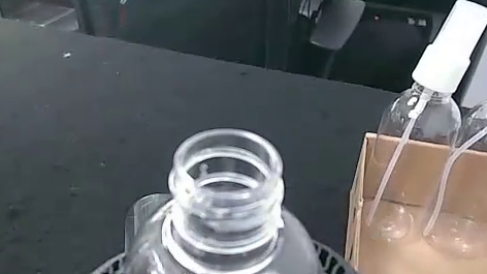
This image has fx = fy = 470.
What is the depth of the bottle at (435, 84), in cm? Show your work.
True span ≈ 13.6 cm
Opposite edges: (372, 234), (471, 2)
Apparent span = √((471 - 372)² + (234 - 2)²) = 252 px
Depth = focal length × true span / apparent span = 470 × 13.6 / 252 = 25.4 cm
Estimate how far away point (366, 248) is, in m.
0.277
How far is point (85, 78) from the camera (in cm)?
42.0
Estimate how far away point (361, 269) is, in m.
0.265
